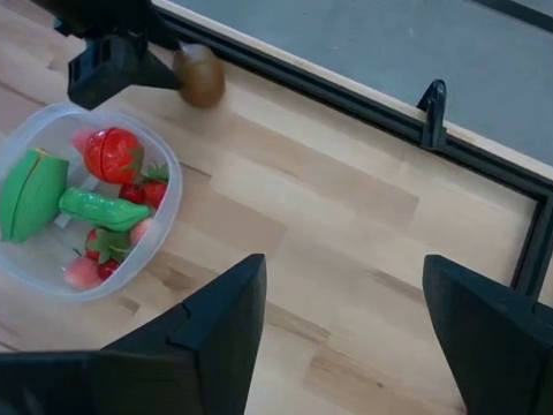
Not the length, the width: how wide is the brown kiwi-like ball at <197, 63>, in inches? Approximately 1.7 in.
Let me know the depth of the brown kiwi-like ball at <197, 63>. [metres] Estimated at 0.367 m.
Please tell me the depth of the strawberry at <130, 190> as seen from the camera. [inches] 14.2 in.
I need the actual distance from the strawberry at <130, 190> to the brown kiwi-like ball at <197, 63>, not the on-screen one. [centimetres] They're about 14.0 cm apart.
